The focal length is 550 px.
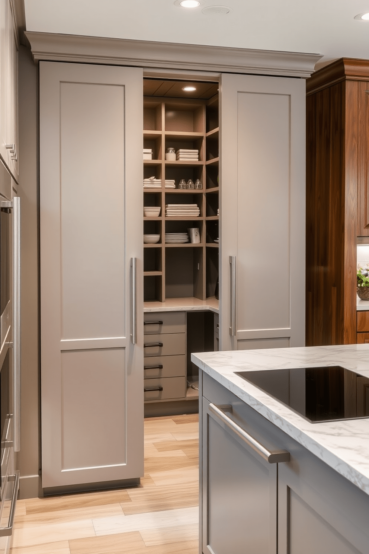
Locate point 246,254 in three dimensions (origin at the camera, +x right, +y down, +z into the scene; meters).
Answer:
(0.37, -0.13, 3.27)

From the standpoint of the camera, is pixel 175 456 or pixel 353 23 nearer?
pixel 353 23

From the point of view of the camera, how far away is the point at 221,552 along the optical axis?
194 cm

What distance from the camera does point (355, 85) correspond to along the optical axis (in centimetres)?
341

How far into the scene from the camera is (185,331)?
4480mm

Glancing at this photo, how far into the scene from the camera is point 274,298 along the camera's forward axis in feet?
10.9

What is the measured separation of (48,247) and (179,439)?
182 centimetres

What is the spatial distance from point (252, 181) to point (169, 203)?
1828mm

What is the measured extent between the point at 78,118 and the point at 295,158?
4.28 feet

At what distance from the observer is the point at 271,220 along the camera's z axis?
330cm

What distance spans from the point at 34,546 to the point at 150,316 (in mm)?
2120

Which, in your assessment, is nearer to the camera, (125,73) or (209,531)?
(209,531)

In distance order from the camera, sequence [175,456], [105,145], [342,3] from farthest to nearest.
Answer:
[175,456]
[105,145]
[342,3]

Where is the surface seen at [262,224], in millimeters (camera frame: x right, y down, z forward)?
(468, -314, 3283)

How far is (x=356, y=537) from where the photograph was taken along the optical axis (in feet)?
3.62

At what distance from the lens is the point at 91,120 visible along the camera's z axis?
3004 millimetres

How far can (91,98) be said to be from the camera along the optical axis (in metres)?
3.00

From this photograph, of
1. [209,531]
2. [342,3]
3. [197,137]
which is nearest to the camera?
[209,531]

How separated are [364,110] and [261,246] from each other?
110cm

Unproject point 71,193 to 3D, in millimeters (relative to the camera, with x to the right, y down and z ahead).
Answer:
(-616, -459, 2996)

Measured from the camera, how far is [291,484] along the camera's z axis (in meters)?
1.40

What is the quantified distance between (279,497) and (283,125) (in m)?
2.38
